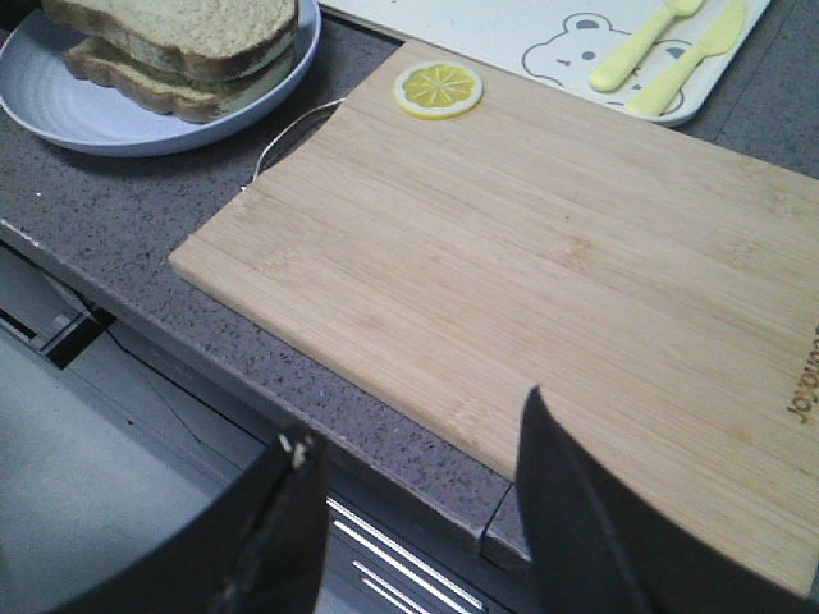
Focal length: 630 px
Operator: move needed by the fingertips to reach the plate seen at <74, 114>, gripper frame
(in cm) No need to be exact.
Robot: 24 cm left, then 3 cm up, then 36 cm forward
Operator: how much do i slide the jaws over and up or down so they're lined up on the bare top bread seen at <195, 39>
(in cm) No need to be exact.
Robot: 14 cm left, then 8 cm up
Operator: Tool tip moves 70 cm along its heading. Still short of the bare top bread seen at <195, 39> afterwards? True or false?
Robot: false
